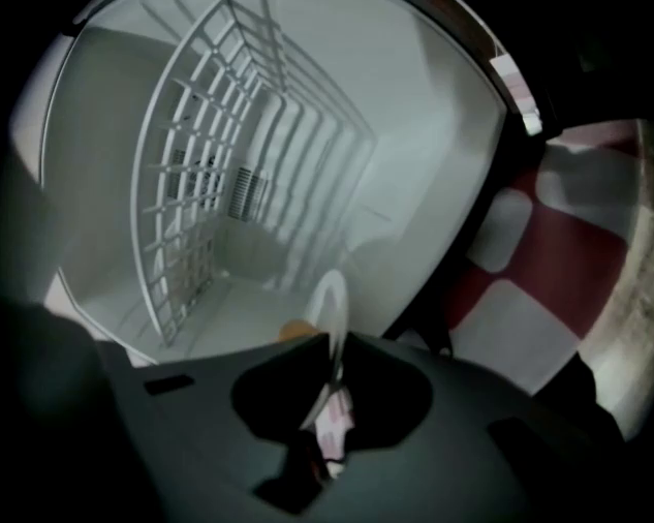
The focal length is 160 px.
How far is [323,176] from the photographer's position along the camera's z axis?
238mm

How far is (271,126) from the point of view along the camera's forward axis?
0.619 ft

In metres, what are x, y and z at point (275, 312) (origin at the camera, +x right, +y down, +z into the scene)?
(-0.098, 0.097, 0.281)

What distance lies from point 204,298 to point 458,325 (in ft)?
1.137

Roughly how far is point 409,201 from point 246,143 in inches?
9.98

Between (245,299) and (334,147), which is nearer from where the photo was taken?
(334,147)

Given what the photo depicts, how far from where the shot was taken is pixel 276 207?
25.4cm

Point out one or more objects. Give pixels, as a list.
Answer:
- white wire rack (194, 184)

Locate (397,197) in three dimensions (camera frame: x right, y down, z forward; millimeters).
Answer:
(69, -62, 138)

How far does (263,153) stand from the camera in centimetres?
20.9

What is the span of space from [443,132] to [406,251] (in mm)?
111

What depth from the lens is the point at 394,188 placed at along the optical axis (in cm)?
14.5

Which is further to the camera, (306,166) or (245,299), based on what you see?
(245,299)

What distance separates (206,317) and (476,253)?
34.6 cm

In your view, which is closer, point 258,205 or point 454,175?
point 454,175

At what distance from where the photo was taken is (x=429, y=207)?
0.332 ft

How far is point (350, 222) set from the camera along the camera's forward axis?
0.233 m

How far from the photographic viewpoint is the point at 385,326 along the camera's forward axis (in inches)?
4.82
